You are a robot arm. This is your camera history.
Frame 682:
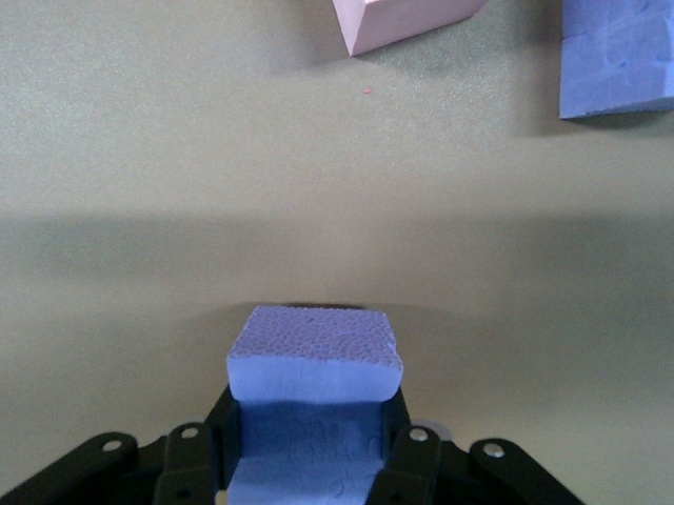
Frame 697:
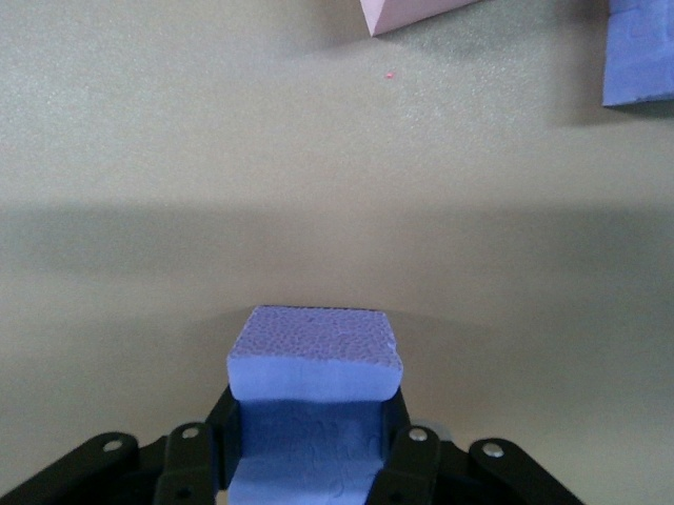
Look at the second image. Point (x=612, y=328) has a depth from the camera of 8 inches.
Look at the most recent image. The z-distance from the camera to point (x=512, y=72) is 7 inches.
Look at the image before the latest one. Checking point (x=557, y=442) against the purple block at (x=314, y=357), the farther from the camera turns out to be point (x=557, y=442).
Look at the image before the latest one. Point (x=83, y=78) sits 7 inches from the camera.
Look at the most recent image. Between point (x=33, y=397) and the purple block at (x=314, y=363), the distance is 6 inches.
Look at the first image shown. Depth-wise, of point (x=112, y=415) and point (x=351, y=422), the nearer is point (x=351, y=422).
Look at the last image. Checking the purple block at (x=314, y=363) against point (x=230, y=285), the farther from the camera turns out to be point (x=230, y=285).
